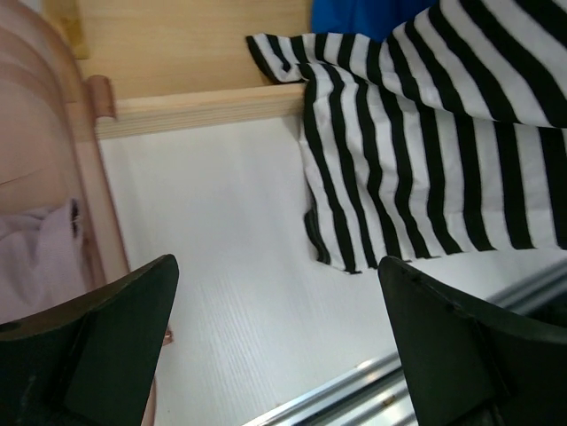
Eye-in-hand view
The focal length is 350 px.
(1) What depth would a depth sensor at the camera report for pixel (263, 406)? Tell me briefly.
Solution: Somewhere near 361 mm.
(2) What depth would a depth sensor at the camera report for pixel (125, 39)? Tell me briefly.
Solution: Somewhere near 406 mm.
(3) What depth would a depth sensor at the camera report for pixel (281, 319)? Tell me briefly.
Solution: Somewhere near 391 mm.
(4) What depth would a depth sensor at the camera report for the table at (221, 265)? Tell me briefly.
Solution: Somewhere near 382 mm.
